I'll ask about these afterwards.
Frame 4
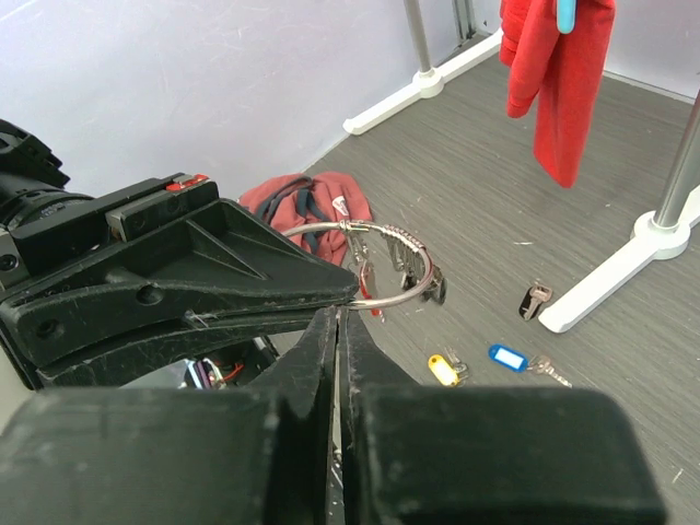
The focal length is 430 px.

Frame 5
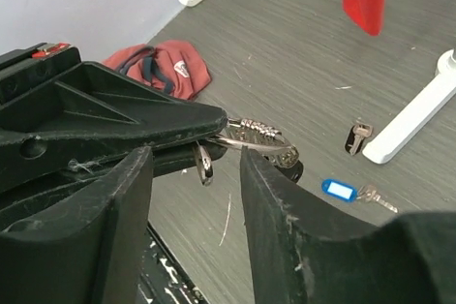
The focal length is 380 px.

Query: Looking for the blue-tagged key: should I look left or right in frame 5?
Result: Right
